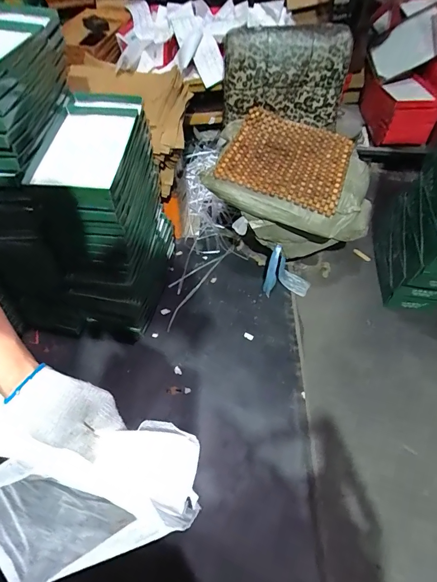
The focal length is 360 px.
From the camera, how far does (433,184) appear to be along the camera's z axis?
1.096 m

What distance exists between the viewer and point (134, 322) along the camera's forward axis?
126.1 cm

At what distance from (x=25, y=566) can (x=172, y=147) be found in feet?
3.716

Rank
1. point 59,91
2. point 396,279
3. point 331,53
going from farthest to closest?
1. point 396,279
2. point 331,53
3. point 59,91

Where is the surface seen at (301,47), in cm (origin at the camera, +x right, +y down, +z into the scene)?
(27.6, -81.6, 120.6)

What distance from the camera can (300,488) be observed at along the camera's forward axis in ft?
3.426

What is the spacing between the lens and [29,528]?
442 mm

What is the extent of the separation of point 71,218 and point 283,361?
842 millimetres

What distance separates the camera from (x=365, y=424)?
115.6 cm

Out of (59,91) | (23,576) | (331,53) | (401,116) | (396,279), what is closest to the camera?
(23,576)

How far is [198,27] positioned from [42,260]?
3.593 feet

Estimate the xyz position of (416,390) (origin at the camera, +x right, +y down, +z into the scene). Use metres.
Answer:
(0.671, 0.336, 1.219)

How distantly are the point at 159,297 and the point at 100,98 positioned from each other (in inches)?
28.42

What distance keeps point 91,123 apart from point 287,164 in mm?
664

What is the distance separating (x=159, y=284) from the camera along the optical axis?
4.842 feet

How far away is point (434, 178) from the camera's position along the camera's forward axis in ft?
3.594

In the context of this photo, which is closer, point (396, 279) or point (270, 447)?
point (270, 447)

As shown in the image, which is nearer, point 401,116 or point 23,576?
point 23,576

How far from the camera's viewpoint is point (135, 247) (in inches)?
41.90

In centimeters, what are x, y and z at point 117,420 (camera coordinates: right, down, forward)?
(-11.3, 14.5, 40.3)

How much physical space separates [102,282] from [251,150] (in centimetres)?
71.1

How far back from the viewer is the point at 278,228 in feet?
4.112

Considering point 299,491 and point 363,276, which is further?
point 363,276
